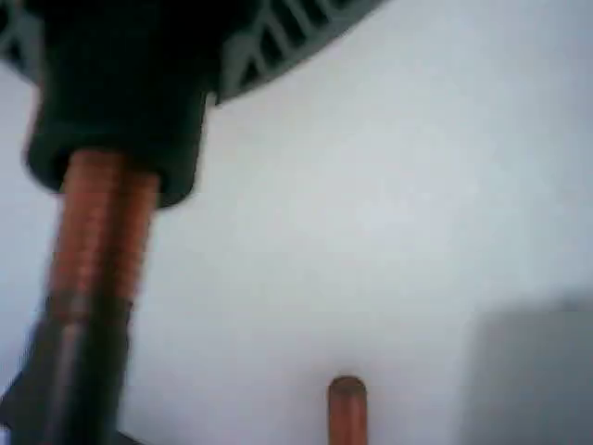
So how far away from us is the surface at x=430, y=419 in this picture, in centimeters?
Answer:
20.6 centimeters
